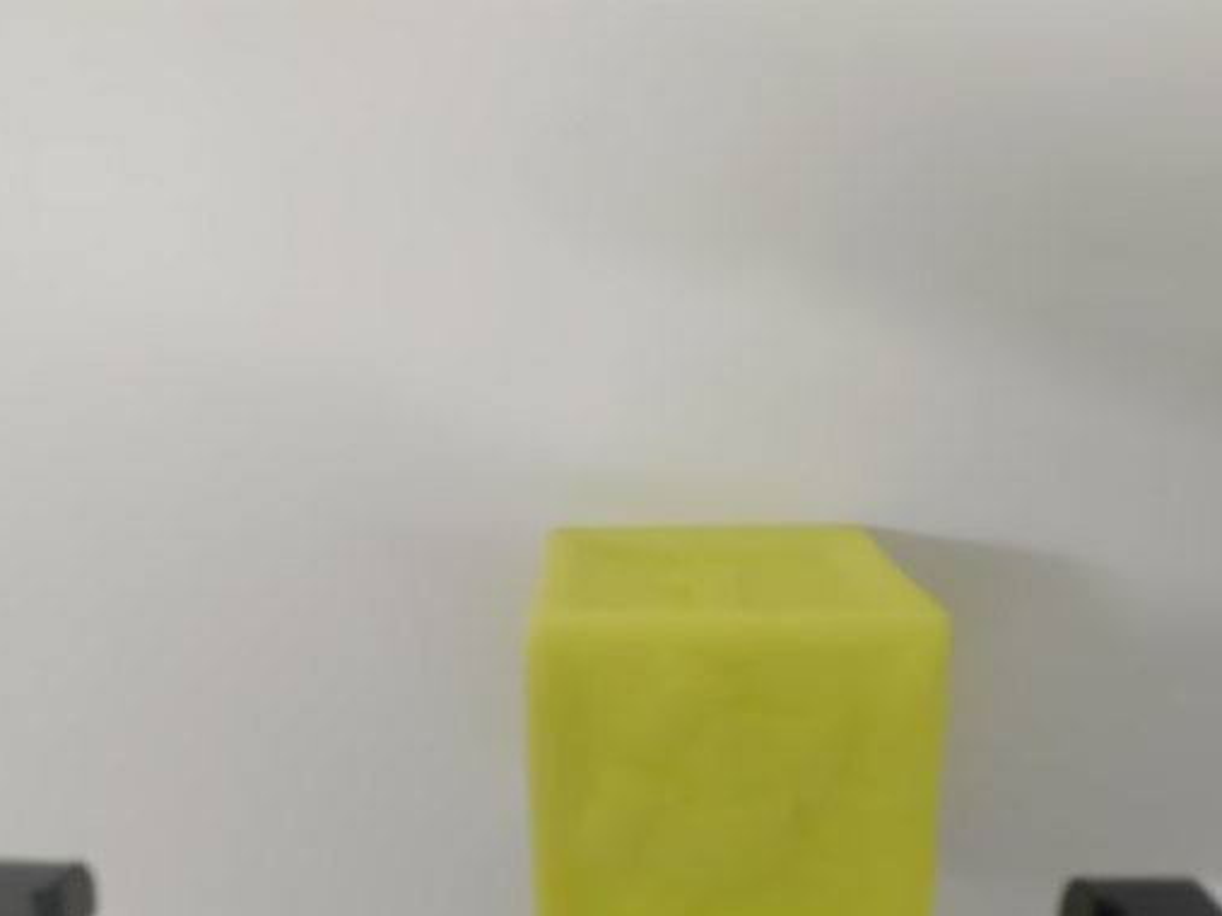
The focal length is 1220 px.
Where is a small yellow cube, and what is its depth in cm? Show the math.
Pixel: (738, 680)
Opposite edges: (531, 758), (936, 758)
Size in the image = 936 - 531 = 405 px
Actual size ≈ 5.4 cm
Distance from the camera = focal length × actual size / size in the image = 1220 × 5.4 / 405 = 16.3 cm
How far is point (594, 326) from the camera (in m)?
0.194
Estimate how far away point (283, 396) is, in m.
0.198
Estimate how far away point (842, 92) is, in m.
0.184
